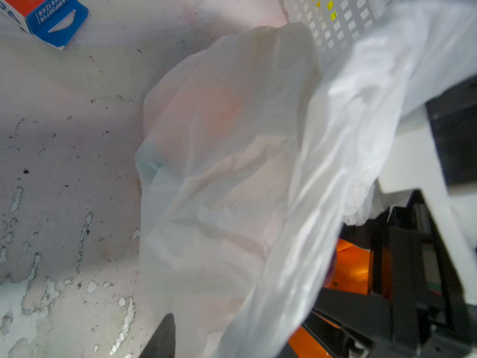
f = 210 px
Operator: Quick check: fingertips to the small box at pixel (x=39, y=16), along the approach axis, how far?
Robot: roughly 13 centimeters
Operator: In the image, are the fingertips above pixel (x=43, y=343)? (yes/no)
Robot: yes
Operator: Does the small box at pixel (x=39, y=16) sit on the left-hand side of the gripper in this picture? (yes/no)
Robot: yes
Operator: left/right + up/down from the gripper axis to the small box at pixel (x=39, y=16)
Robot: left: 13 centimeters, up: 13 centimeters
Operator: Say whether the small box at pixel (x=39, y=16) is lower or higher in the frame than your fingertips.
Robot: higher
